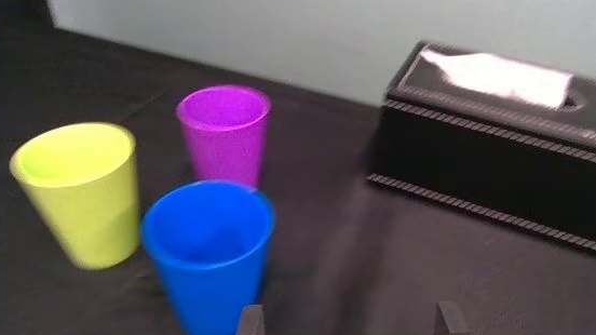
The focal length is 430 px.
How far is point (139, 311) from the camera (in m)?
0.266
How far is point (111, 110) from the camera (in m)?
0.449
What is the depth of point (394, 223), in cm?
35.0
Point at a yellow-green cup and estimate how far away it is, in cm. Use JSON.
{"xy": [75, 170], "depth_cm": 28.3}
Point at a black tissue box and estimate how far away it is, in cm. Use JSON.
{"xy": [571, 173], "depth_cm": 30.5}
